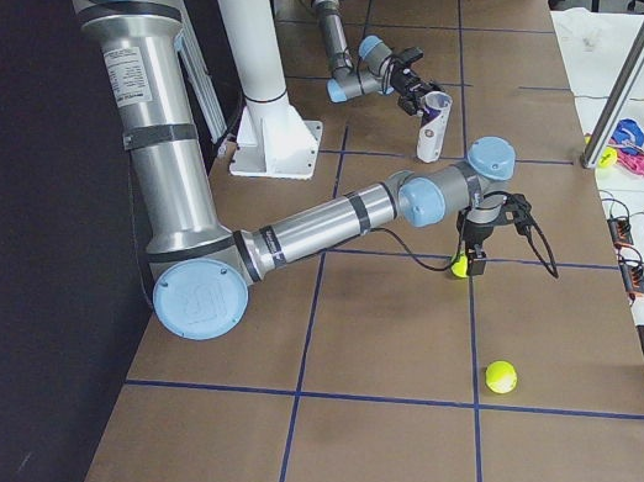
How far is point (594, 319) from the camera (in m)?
1.13
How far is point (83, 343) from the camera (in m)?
1.02
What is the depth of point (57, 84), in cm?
85.1
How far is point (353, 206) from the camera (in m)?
0.81
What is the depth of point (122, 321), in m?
1.17
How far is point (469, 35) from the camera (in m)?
1.89
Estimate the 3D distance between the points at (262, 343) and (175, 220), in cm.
55.5
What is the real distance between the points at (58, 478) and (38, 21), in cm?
91.4
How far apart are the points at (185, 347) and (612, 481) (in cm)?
98.0
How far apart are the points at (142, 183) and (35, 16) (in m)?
0.46
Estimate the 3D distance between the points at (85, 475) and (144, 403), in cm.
16.6
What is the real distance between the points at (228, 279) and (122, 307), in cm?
72.8
